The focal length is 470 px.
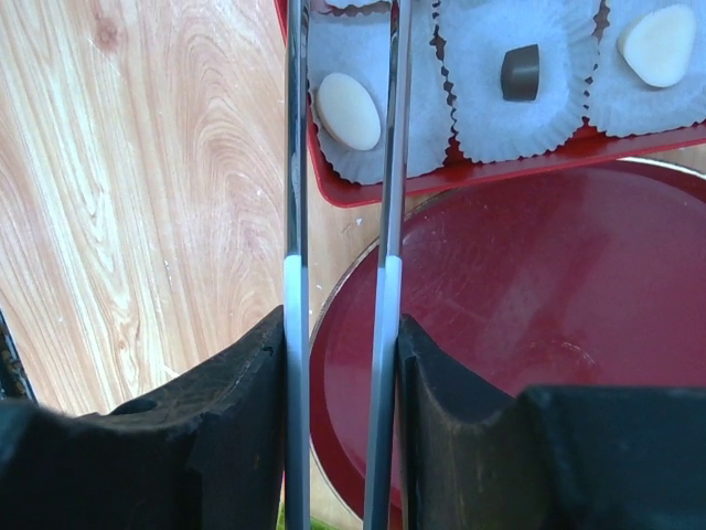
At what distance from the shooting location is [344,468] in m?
0.323

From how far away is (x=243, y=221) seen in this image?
27.5 centimetres

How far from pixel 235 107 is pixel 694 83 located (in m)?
0.226

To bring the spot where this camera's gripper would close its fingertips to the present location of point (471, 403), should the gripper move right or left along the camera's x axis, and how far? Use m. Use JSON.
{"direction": "right", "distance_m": 0.022}

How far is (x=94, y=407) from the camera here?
13.12 inches

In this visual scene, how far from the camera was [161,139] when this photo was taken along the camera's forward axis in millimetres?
260

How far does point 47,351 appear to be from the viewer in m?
0.318

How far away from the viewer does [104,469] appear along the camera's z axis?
4.8 cm

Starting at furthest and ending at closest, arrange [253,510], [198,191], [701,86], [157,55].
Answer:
[198,191]
[157,55]
[701,86]
[253,510]

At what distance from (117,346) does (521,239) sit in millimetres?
263

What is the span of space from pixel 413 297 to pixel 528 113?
118 mm

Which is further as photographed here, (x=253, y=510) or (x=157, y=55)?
(x=157, y=55)

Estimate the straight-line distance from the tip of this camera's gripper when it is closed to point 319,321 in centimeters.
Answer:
11.7

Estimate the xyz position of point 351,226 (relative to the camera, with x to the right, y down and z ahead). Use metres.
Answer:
(-0.001, -0.022, 0.272)

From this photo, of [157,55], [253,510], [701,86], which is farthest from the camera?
[157,55]

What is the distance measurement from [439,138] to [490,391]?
17.2cm

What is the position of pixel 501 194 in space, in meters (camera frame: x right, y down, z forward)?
(0.081, -0.038, 0.254)

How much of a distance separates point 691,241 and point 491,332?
0.121 m

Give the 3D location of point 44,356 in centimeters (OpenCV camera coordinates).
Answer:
(-20.7, 6.1, 32.0)

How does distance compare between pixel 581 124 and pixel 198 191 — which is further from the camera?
pixel 198 191

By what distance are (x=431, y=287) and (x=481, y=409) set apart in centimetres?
20.6

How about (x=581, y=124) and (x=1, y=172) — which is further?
(x=1, y=172)

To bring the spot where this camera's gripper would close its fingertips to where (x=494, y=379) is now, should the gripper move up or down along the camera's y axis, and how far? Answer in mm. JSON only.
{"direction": "down", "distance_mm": 55}

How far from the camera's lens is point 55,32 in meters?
0.244

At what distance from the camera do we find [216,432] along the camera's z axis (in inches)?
2.87

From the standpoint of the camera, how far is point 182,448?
0.197ft

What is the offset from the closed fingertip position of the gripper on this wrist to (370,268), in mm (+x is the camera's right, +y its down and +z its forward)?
(13, -15, 120)
